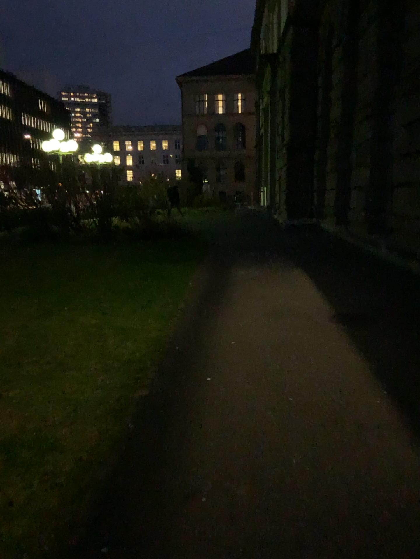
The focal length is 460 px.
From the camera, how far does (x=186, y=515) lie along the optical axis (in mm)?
2121

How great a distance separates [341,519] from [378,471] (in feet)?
1.42

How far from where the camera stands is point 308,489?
7.43ft

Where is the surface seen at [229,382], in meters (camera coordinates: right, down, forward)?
(0.16, 0.82, 3.49)

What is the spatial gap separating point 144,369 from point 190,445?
119 cm

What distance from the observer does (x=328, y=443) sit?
264 centimetres

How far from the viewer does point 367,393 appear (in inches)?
126

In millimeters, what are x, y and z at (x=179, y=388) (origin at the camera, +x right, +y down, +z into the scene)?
(-219, 850, 3414)

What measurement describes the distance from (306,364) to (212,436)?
128 centimetres

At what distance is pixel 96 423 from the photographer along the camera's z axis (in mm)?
2926

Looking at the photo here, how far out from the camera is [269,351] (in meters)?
4.06

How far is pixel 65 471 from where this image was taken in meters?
2.44

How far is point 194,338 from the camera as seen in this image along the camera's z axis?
4441 millimetres

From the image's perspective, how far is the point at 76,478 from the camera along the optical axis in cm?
239

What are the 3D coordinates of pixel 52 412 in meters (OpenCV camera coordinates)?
(-1.03, 0.92, 3.04)

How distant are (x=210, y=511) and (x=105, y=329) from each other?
2.77m
